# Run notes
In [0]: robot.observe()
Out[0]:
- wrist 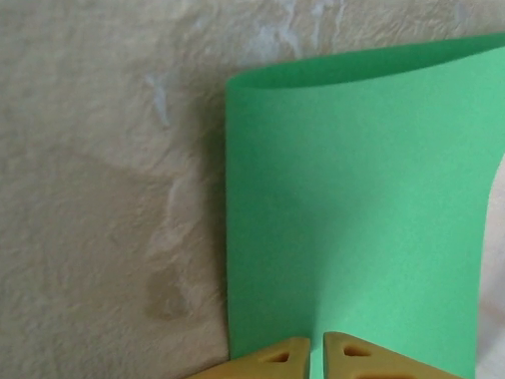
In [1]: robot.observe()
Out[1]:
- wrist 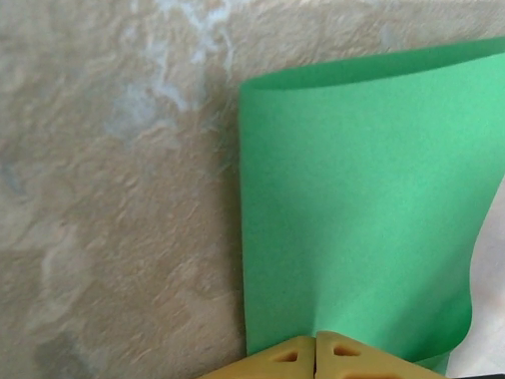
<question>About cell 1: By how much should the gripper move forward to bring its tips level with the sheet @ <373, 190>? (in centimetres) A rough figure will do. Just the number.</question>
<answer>1</answer>
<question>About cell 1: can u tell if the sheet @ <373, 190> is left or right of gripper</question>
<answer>right</answer>
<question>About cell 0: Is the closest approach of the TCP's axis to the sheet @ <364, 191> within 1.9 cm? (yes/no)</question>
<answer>No</answer>
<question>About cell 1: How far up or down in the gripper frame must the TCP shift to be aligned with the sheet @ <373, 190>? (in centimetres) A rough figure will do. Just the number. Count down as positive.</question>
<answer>-4</answer>
